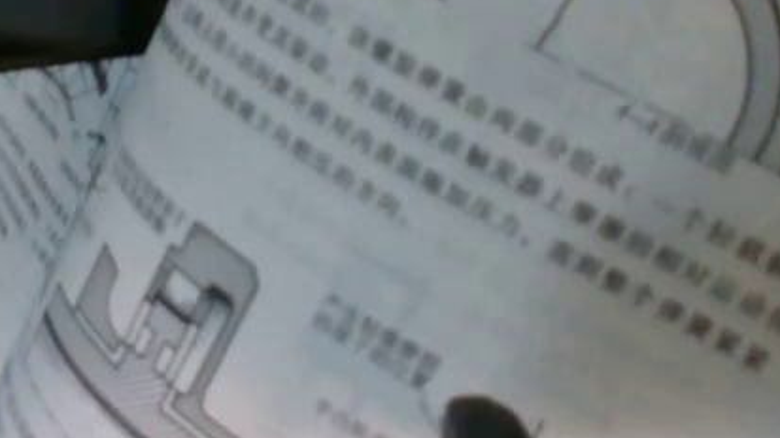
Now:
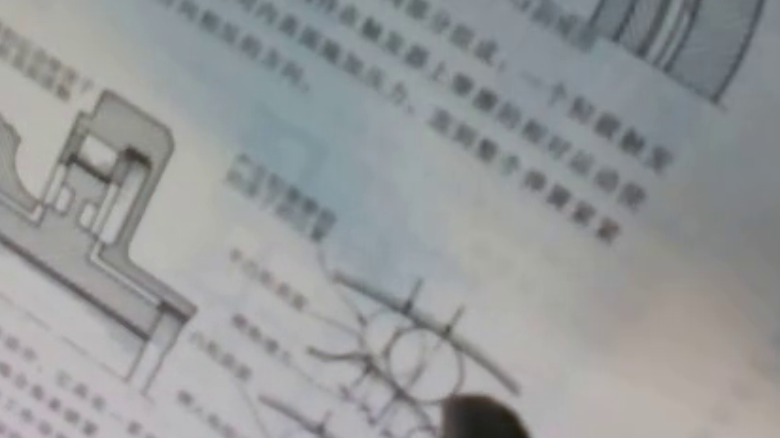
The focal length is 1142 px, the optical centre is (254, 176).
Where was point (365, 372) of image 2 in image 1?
out of view
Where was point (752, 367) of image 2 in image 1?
out of view
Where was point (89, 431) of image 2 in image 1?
out of view
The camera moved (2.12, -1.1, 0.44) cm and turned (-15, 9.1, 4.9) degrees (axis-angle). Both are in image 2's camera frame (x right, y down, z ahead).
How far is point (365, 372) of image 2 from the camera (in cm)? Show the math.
Same point in image 1: out of view, so can't triangulate
Depth by eye ≈ 15.8 cm
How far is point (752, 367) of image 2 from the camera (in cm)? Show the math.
Same point in image 1: out of view, so can't triangulate
Depth by eye ≈ 13.4 cm
